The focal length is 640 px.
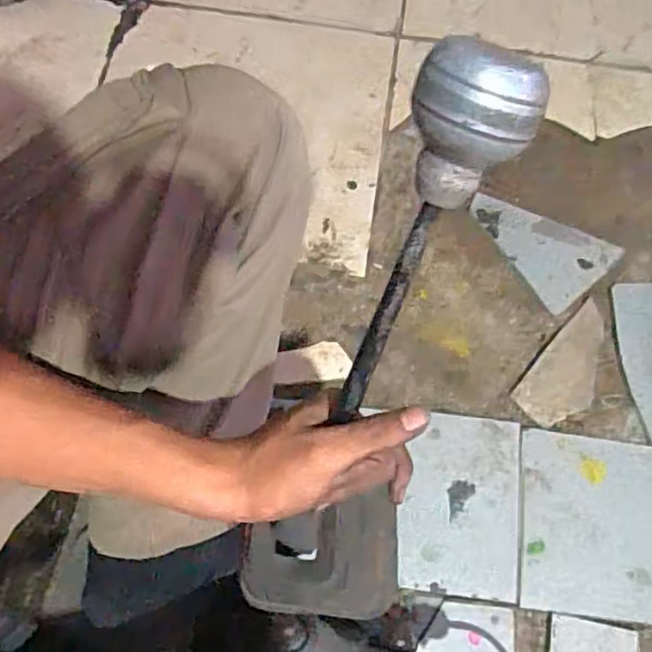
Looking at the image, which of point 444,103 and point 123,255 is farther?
point 123,255

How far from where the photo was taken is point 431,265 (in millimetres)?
798

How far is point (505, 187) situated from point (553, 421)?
0.302 meters

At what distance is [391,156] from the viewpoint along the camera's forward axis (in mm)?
844

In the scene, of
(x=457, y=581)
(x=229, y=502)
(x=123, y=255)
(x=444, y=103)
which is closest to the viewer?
(x=444, y=103)

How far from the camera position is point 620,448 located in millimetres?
718

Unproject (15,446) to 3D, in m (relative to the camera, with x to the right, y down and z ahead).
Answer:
(-0.161, 0.063, 0.333)

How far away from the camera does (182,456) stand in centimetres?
33.8

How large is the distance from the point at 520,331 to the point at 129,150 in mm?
548

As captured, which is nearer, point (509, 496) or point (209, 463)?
point (209, 463)

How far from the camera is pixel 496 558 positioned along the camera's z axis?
0.672 m

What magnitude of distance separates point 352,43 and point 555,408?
22.57 inches

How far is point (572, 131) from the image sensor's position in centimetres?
86.6

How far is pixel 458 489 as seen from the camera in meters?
0.695

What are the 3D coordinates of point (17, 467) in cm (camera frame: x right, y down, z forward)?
(-16.3, 7.5, 33.8)

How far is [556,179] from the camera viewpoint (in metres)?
0.839

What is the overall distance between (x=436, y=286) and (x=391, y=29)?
1.287ft

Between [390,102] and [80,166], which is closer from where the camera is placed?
[80,166]

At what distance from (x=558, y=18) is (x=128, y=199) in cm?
82.5

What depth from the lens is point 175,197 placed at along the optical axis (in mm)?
360

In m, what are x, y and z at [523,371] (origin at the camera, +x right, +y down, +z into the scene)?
(0.230, 0.053, 0.748)

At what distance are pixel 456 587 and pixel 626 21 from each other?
2.610ft

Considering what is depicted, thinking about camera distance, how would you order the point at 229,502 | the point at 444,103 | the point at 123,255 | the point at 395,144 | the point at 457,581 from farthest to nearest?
the point at 395,144 > the point at 457,581 > the point at 123,255 > the point at 229,502 > the point at 444,103
